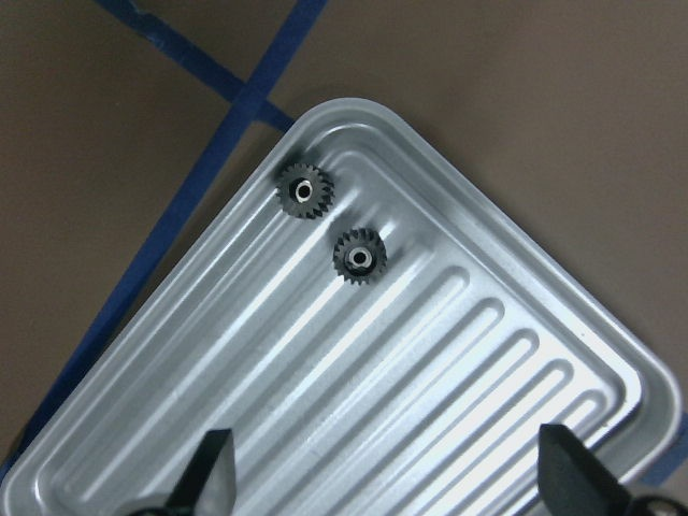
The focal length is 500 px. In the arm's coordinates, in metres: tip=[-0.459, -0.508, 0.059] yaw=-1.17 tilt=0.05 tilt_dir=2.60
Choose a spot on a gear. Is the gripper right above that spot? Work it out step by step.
Gear: at (359, 257)
Going straight down, the gripper lands at: (379, 370)
Error right in the image ~ -0.008 m
Error up in the image ~ 0.051 m
Image right, in the arm's axes = (cos(yaw), sin(yaw)) = (cos(-1.17), sin(-1.17)) = (0.390, -0.921)
Image up, in the arm's axes = (-sin(yaw), cos(yaw)) = (0.921, 0.390)
Move = error right * image right + error up * image up = -0.008 * (0.390, -0.921) + 0.051 * (0.921, 0.390) = (0.044, 0.027) m
Goal = tip + move = (-0.459, -0.508) + (0.044, 0.027) = (-0.415, -0.481) m
Length of the move = sqrt(0.044**2 + 0.027**2) = 0.052 m
Lined up (within 0.02 m)? 0.052 >= 0.02, so no
